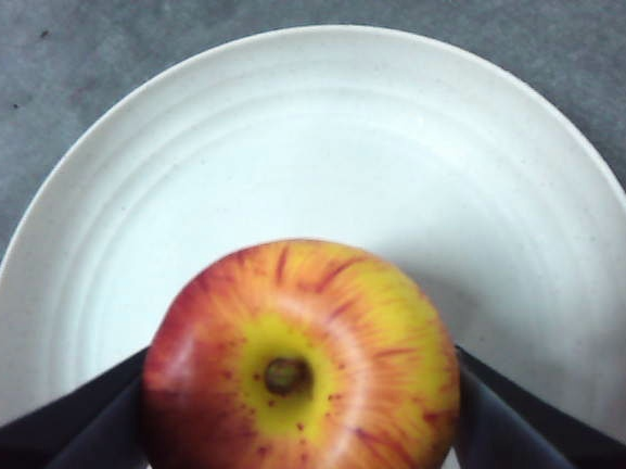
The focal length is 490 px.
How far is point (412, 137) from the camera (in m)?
0.169
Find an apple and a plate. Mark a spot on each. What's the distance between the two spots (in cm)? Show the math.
Apple: pixel (302, 363), depth ≈ 9.4 cm
Plate: pixel (384, 141), depth ≈ 17.1 cm
Gap in the image plane ≈ 6.7 cm
Depth gap = 17.1 − 9.4 = 7.7 cm
Straight-line distance = √(gap in the image plane² + depth gap²) = √(6.7² + 7.7²) = 10.2 cm
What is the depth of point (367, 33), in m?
0.169
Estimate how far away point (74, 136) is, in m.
0.205
